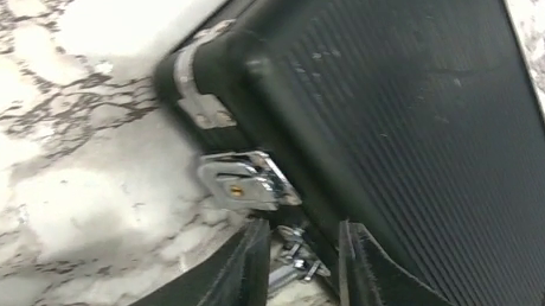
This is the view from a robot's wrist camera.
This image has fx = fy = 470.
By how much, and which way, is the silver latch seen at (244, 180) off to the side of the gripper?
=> 0.02 metres left or so.
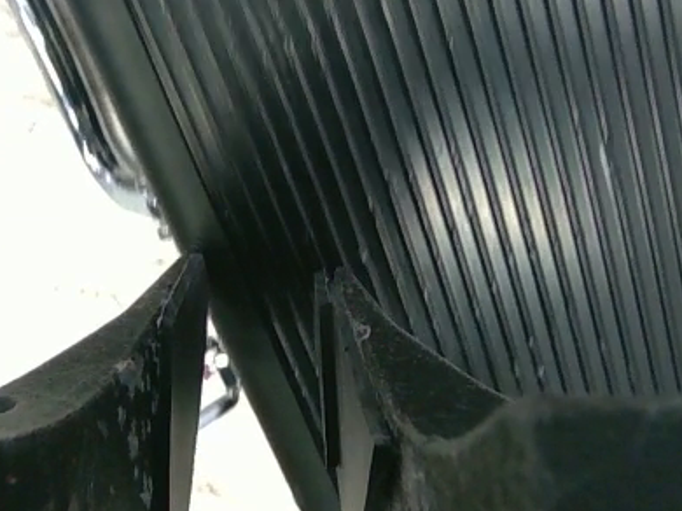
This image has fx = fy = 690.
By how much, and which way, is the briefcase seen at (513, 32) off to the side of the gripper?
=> 0.05 metres right or so.
